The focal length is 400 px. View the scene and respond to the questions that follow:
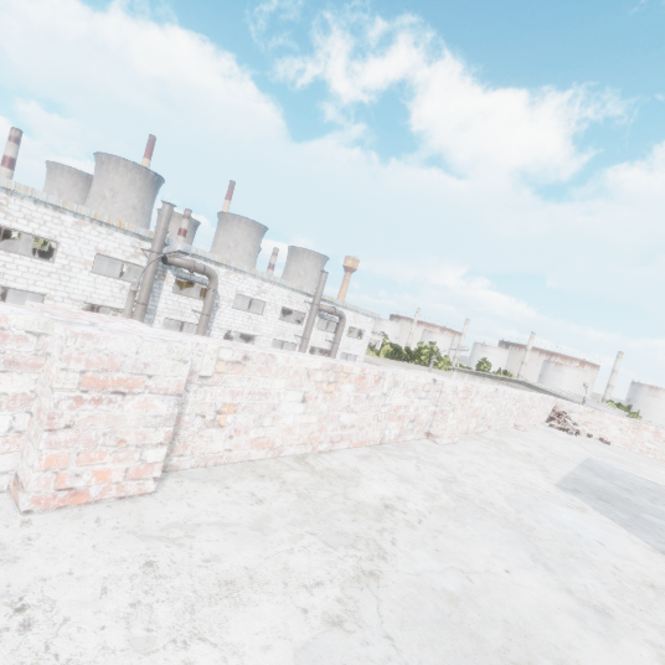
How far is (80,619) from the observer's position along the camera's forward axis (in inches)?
47.8

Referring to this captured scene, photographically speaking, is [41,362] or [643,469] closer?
[41,362]

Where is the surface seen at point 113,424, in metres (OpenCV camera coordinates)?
(-1.02, 0.43, 1.79)

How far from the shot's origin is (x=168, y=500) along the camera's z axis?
2.02 m

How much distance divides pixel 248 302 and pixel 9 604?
165 ft

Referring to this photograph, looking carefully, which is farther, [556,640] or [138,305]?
[138,305]

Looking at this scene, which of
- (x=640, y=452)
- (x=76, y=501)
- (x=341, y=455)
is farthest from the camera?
(x=640, y=452)

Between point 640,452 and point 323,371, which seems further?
point 640,452

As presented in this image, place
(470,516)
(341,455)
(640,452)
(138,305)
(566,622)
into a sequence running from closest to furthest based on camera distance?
(566,622)
(470,516)
(341,455)
(640,452)
(138,305)

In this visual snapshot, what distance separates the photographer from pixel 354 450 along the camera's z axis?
12.6ft

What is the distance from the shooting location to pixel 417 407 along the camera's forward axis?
483cm

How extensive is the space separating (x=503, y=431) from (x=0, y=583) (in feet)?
26.6

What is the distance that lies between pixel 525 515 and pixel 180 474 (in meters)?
2.88

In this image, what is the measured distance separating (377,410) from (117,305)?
2036cm

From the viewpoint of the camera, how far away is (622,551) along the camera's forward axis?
3340mm

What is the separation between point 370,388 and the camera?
3888 millimetres

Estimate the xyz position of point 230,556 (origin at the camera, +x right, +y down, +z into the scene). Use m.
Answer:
(-0.46, 1.00, 1.75)

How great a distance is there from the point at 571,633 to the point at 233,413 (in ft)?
6.94

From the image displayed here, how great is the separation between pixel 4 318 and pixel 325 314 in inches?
1277

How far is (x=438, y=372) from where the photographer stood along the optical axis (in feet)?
267

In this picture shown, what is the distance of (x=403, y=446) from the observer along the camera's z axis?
15.0 ft

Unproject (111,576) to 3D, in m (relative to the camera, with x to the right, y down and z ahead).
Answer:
(-0.82, 0.91, 1.42)

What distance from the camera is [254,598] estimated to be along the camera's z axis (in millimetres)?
1549
